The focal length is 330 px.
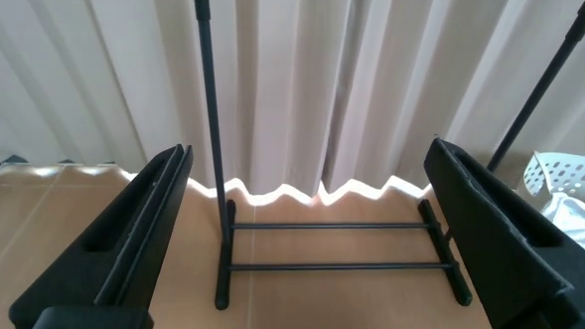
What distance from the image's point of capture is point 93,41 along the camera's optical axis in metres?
0.93

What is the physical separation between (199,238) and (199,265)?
0.371 ft

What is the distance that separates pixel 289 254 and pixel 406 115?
62.1cm

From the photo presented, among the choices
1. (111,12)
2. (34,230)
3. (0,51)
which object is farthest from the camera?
(34,230)

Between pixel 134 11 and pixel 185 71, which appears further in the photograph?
pixel 185 71

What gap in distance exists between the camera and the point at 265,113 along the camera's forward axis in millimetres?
1045

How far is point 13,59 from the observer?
3.216 feet

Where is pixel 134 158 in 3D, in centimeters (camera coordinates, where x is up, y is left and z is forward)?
(2.4, 61.8, 126.0)

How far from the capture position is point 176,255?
3.612 feet

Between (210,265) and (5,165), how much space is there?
1017 mm

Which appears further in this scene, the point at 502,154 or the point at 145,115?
the point at 145,115

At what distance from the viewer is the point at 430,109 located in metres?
1.13

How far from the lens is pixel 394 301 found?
1020mm

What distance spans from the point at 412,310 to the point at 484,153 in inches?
25.75

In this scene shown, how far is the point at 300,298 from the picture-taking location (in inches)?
39.85

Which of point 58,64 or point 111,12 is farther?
point 58,64

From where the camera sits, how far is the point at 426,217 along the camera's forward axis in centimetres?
125.9

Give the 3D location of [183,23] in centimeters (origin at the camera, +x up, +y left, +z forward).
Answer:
(37.7, 29.1, 86.4)

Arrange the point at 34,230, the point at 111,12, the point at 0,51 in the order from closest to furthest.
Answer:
the point at 111,12 < the point at 0,51 < the point at 34,230

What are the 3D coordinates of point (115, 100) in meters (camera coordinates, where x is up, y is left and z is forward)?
(0.213, 0.591, 1.074)

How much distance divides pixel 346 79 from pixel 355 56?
0.246 ft

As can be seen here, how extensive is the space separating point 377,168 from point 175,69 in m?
0.80

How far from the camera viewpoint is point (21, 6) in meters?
0.88
